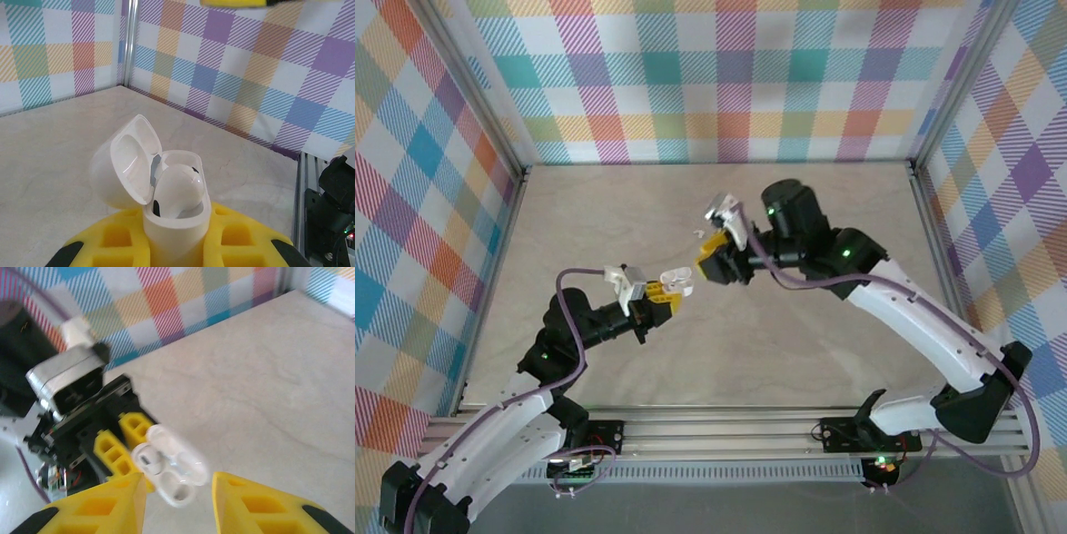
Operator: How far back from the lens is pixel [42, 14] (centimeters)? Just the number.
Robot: 56.4
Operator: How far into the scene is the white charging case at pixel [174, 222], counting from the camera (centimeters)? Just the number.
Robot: 5.8
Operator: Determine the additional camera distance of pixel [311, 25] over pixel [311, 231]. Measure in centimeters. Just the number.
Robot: 17.6
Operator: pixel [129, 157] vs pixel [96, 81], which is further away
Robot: pixel [96, 81]
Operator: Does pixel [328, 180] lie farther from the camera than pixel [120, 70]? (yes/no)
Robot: No.
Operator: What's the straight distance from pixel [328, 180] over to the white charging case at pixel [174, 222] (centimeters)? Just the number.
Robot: 44.4
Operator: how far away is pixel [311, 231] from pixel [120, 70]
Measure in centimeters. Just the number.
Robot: 83.8
